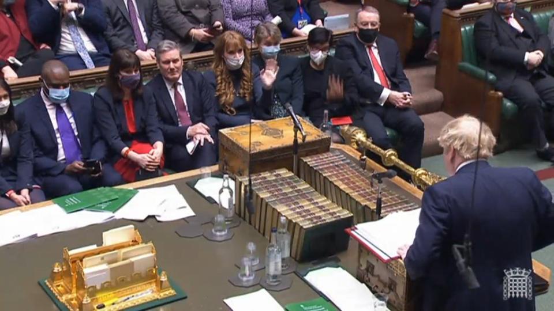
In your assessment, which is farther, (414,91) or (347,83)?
(414,91)

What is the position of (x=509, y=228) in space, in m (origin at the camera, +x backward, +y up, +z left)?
(-3.18, -0.26, -0.81)

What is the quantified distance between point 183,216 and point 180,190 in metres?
0.29

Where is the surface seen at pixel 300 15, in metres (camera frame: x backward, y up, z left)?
(-6.88, 1.06, -0.18)

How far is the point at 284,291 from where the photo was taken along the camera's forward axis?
347 centimetres

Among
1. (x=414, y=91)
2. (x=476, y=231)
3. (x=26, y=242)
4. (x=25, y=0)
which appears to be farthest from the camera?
(x=414, y=91)

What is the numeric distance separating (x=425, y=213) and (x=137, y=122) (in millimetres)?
2434

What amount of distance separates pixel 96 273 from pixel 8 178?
1.72 m

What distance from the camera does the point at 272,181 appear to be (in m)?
4.00

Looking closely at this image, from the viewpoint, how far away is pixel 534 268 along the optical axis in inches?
144

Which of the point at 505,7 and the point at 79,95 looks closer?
the point at 79,95

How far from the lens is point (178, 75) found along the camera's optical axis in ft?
17.3

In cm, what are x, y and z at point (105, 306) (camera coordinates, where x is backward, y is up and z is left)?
(-334, -56, 63)

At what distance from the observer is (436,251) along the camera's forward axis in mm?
3111

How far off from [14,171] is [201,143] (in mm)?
1047

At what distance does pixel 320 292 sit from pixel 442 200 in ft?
2.13

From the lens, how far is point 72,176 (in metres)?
4.95

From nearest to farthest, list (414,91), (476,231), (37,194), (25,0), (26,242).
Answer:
(476,231), (26,242), (37,194), (25,0), (414,91)

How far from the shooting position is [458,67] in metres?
6.82

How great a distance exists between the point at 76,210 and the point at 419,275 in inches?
65.3

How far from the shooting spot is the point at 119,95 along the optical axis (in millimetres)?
5086

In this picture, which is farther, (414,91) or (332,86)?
(414,91)

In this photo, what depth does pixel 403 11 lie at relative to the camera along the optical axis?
734cm
